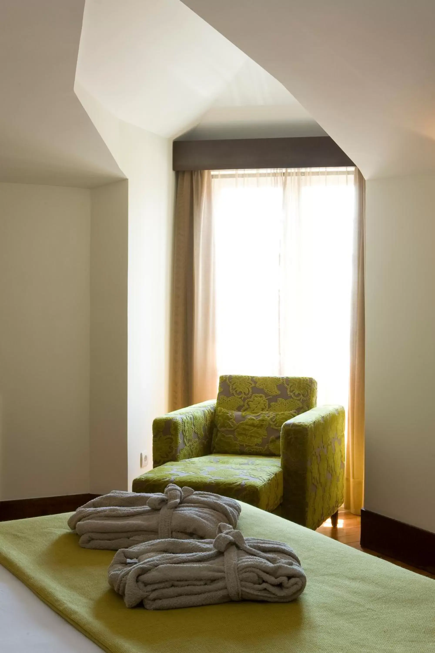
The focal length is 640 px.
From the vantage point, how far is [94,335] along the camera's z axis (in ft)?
13.4

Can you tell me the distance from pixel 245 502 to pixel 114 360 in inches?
62.8

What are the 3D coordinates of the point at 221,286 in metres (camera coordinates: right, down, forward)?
(0.03, -0.27, 4.38)

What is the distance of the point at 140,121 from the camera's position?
3.91m

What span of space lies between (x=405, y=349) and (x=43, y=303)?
224cm

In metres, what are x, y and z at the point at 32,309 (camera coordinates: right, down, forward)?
(-1.17, -0.11, 4.04)

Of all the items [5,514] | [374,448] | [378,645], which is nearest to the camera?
[378,645]

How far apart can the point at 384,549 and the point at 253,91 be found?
9.41 ft

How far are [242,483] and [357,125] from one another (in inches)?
68.3

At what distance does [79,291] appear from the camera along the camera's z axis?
13.5ft

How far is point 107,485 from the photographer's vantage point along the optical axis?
4.03 metres

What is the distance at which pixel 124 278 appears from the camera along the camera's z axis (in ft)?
12.8

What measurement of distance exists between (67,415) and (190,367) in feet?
2.93

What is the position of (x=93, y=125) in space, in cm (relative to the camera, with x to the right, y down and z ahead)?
(-63, -103, 326)

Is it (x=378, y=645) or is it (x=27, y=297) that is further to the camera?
(x=27, y=297)

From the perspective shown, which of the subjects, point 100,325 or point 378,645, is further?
point 100,325

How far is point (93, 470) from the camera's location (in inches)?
162

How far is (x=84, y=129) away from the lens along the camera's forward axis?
328 cm

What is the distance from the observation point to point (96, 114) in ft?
11.1

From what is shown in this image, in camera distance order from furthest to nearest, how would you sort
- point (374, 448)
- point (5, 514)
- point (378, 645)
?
point (5, 514) → point (374, 448) → point (378, 645)

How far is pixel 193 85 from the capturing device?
388 cm

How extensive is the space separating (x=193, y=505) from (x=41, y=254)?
2582mm
